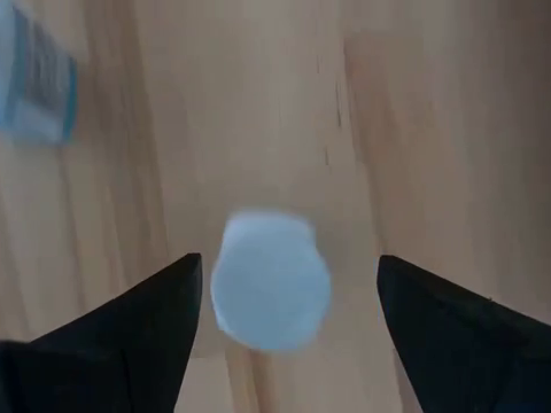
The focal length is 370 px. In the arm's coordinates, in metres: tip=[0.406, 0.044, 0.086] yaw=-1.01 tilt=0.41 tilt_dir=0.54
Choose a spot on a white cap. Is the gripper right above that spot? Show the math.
White cap: at (272, 290)
Going straight down, the gripper lands at: (294, 270)
Offset right in the image ≈ -0.007 m
Offset up in the image ≈ -0.006 m
Image right, in the arm's axes = (cos(yaw), sin(yaw)) = (cos(-1.01), sin(-1.01)) = (0.532, -0.847)
Image up, in the arm's axes = (-sin(yaw), cos(yaw)) = (0.847, 0.532)
Move = offset right × image right + offset up × image up = -0.007 × (0.532, -0.847) + (-0.006) × (0.847, 0.532) = (-0.009, 0.003) m
New position = tip + move = (0.406, 0.044) + (-0.009, 0.003) = (0.397, 0.047) m
Length of the move = √((-0.009)² + 0.003²) = 0.009 m
Lined up (within 0.02 m)? 0.009 < 0.02, so yes
